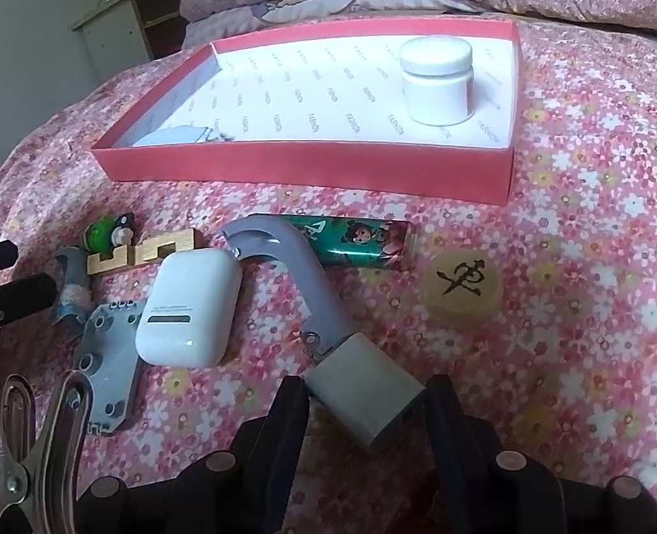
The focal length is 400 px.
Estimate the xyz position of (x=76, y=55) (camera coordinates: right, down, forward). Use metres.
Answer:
(-1.102, -0.908, 1.264)

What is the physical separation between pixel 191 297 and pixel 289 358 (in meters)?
0.047

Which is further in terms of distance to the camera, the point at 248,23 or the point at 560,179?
the point at 248,23

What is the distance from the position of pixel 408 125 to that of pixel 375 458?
17.8 cm

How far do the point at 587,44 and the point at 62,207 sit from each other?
0.556 m

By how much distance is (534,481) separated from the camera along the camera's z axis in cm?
6.2

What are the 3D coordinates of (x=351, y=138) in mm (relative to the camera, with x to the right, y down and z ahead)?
(12, -74, 221)

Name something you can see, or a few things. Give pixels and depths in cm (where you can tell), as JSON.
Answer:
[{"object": "low shelf", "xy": [124, 27], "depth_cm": 119.0}, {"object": "red-walled box", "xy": [317, 168], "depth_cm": 19.0}, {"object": "grey plate", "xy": [111, 361], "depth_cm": 16.4}, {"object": "green tube", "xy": [362, 242], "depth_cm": 16.2}, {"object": "green toy", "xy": [105, 236], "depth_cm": 21.0}, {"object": "metal clip", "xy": [40, 471]}]

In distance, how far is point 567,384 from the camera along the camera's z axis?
11.4 centimetres

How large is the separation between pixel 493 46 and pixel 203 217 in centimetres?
23.8

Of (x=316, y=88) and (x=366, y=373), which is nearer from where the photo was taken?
(x=366, y=373)

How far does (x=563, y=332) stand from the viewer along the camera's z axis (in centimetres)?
12.4

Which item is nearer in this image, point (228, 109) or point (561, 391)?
point (561, 391)

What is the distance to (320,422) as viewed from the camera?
13.1 centimetres

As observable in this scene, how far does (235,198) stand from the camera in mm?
214

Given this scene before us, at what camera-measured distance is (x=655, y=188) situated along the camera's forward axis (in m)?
0.141

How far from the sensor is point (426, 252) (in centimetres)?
16.2

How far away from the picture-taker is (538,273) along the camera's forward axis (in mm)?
142
